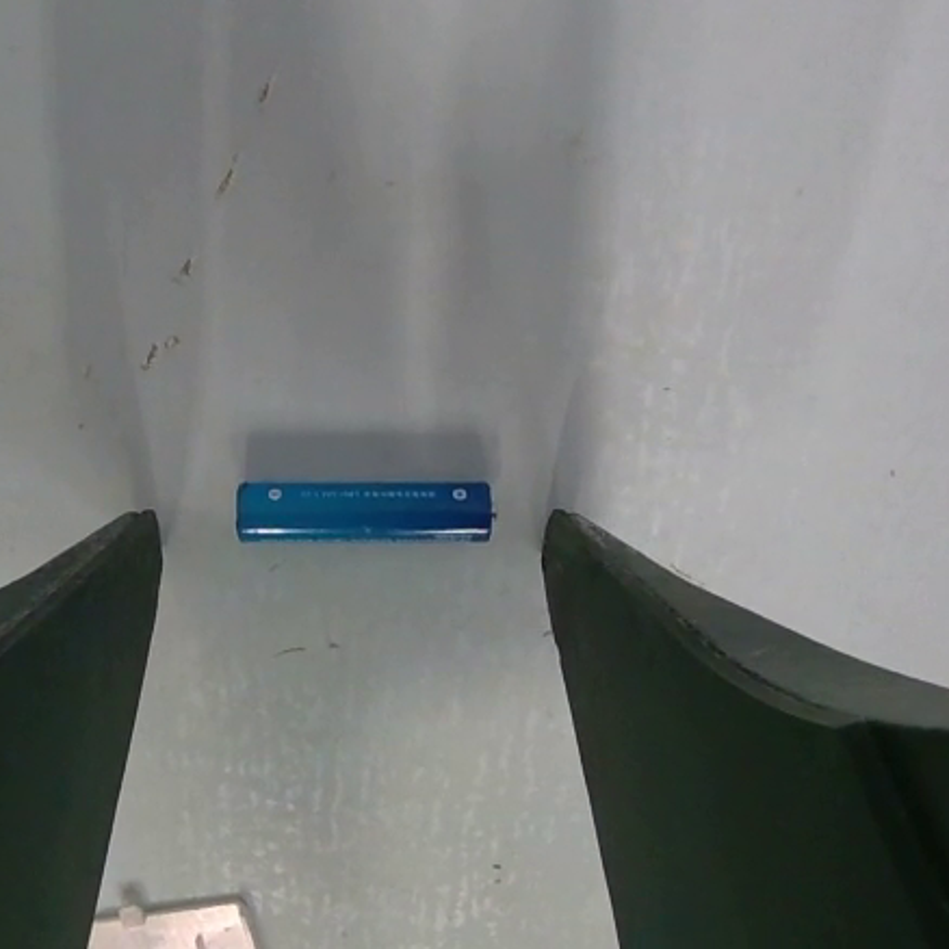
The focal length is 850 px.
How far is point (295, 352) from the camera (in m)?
0.142
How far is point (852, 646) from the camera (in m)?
0.158
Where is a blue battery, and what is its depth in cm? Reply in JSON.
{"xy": [271, 510], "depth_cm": 14.6}
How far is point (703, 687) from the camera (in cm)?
8.1
